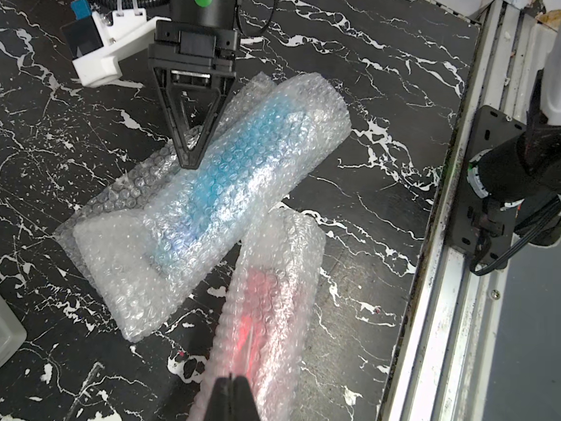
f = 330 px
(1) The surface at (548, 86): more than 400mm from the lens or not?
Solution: Nope
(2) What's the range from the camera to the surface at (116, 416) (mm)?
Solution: 264
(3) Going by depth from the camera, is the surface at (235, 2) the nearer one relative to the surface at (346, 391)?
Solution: Yep
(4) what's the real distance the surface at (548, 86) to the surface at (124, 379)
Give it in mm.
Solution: 415
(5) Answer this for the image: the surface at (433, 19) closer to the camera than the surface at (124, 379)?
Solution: Nope
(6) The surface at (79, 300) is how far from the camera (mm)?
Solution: 281
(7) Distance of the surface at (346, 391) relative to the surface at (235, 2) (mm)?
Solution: 341
